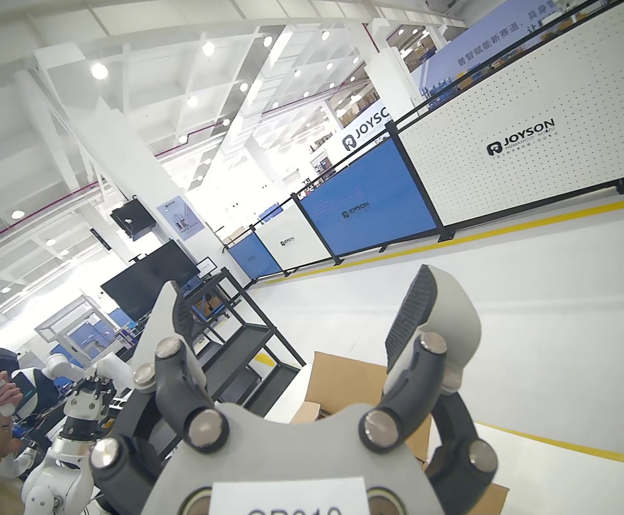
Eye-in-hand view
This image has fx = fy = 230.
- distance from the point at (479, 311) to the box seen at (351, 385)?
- roughly 128.9 cm
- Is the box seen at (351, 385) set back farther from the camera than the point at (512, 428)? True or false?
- false
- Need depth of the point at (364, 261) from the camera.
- roughly 290.2 cm
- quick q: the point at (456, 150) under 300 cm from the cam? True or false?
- true
